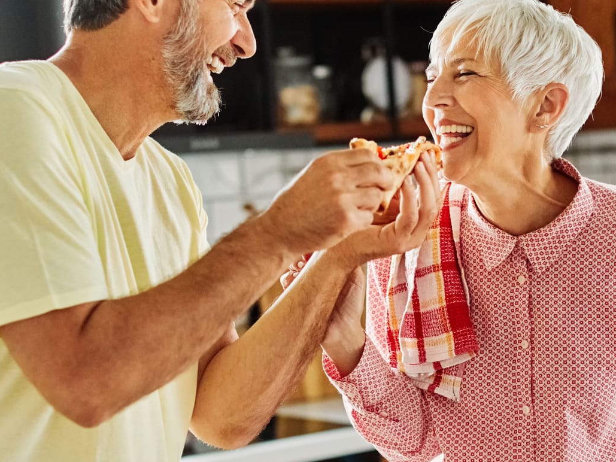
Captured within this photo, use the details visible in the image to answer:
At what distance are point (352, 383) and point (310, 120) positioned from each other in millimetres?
1858

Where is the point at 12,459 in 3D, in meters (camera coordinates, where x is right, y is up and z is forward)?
(-0.34, -0.26, 1.40)

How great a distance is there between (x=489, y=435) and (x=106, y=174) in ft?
2.54

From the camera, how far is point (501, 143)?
2.00m

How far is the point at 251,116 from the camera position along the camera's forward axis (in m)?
3.64

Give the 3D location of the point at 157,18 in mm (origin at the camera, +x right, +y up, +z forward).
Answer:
(-190, 269, 1564)

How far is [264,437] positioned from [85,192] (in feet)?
6.01

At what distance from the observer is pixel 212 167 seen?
3.79m

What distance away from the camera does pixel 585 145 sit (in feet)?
14.1

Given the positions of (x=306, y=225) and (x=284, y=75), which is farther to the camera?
(x=284, y=75)

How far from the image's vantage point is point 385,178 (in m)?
1.50

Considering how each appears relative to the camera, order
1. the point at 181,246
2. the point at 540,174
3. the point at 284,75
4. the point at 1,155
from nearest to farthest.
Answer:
the point at 1,155 < the point at 181,246 < the point at 540,174 < the point at 284,75

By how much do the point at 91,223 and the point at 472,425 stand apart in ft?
2.56

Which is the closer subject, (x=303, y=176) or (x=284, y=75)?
(x=303, y=176)

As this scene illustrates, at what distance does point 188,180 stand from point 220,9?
261 mm

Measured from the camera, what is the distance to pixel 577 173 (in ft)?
6.63

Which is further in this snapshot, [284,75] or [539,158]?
[284,75]

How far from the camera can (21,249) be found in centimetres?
130

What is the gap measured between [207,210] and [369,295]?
176 cm

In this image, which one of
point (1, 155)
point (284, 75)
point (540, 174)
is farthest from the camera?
point (284, 75)

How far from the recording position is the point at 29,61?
1.47 m

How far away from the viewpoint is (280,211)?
4.68ft

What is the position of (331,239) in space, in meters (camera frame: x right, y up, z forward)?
(0.03, -0.01, 1.45)
